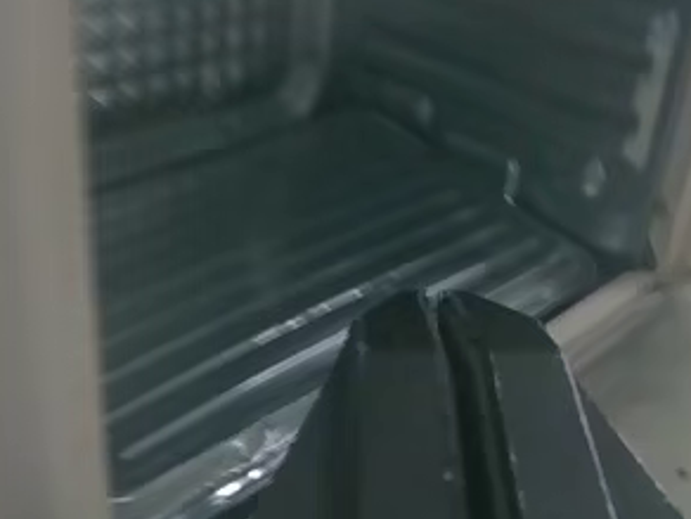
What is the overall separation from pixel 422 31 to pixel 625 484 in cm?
35.2

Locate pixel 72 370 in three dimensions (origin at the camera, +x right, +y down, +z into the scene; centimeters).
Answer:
(-4.3, 1.7, 14.7)

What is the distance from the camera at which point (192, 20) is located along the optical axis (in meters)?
0.385

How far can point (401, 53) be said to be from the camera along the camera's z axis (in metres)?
0.410

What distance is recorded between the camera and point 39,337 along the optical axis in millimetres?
140

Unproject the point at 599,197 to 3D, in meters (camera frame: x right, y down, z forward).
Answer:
(0.097, -0.024, 0.353)

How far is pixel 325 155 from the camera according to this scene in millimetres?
388

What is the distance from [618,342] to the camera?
13.80 inches

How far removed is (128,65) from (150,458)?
19.7cm

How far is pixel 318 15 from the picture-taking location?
427 millimetres

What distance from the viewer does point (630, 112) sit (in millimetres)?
336

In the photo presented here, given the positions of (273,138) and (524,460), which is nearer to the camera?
(524,460)

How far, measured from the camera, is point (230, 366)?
26.4cm

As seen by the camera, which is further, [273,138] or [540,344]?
[273,138]

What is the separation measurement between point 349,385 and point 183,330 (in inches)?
8.28

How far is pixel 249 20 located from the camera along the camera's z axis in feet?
1.322

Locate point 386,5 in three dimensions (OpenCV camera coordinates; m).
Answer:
(0.018, -0.111, 0.409)

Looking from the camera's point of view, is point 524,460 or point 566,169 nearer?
point 524,460

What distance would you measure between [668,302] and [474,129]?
0.350 ft

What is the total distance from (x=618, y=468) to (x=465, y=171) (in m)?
0.325

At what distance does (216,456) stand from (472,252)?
14.5 centimetres
